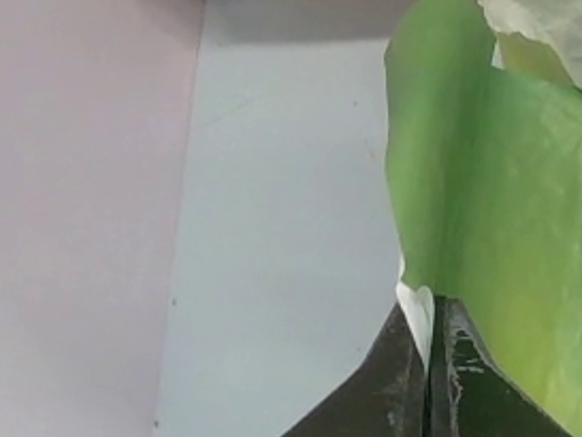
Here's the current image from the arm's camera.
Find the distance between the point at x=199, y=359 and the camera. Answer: 25.2 inches
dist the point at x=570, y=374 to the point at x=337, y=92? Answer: 15.9 inches
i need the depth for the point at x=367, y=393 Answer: 3.9 inches
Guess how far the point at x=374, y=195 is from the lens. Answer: 20.7 inches
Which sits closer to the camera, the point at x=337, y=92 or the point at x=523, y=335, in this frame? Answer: the point at x=523, y=335
